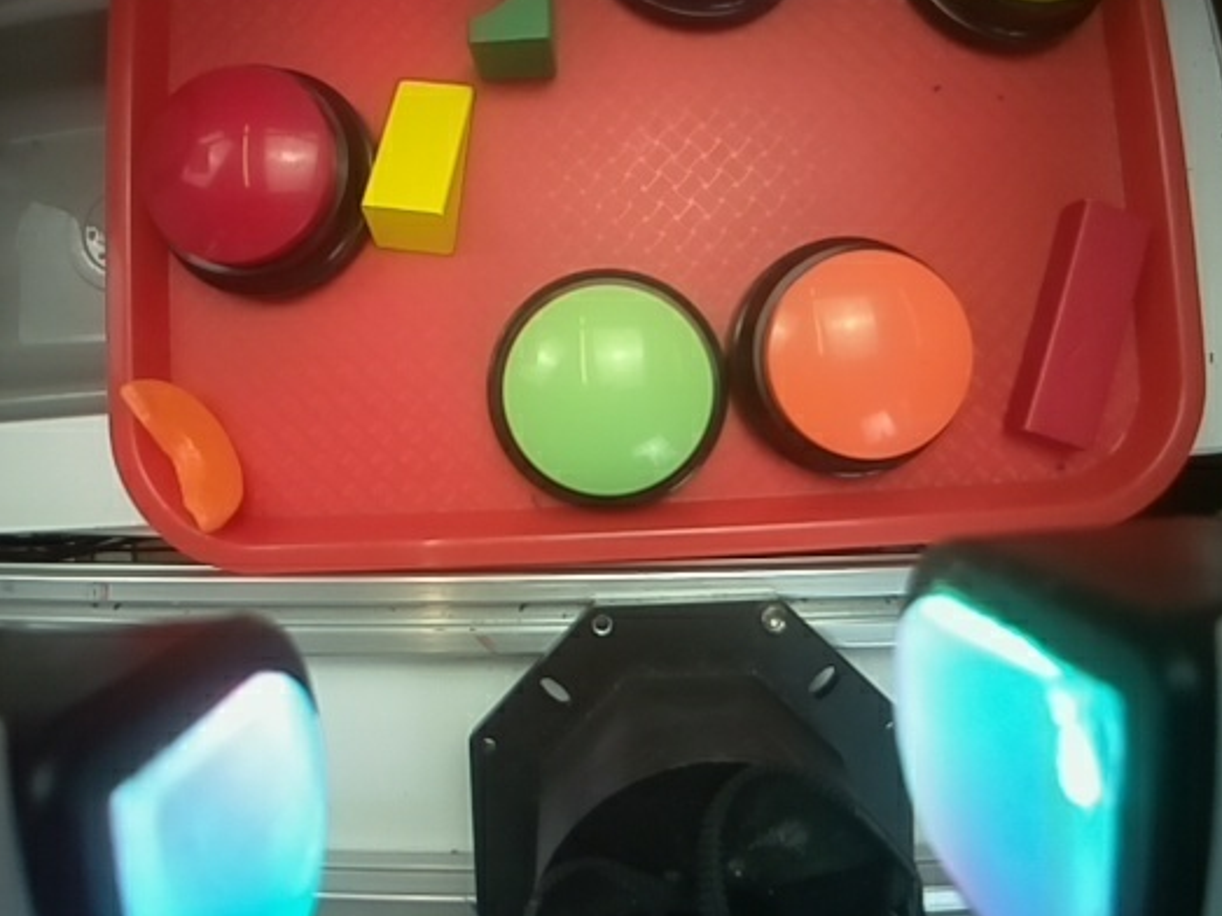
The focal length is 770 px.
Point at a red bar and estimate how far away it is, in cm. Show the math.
Pixel: (1080, 321)
Opposite edges: (1048, 443), (1112, 206)
Size in the image = sqrt((1112 - 1048)^2 + (443 - 206)^2) = 245 px
Real size: about 10.8 cm
Depth = focal length * real size / size in the image = 770 * 10.8 / 245 = 33.9 cm
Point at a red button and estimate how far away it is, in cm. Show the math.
Pixel: (248, 171)
Opposite edges: (254, 66), (254, 290)
Size in the image = 290 - 66 = 224 px
Real size: about 9.0 cm
Depth = focal length * real size / size in the image = 770 * 9.0 / 224 = 30.9 cm
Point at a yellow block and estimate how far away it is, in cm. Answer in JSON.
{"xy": [421, 167], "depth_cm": 30.9}
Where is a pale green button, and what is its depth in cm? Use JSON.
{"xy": [606, 386], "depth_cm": 29.2}
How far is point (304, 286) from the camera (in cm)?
32.3
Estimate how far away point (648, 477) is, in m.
0.295
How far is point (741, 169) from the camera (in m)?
0.334
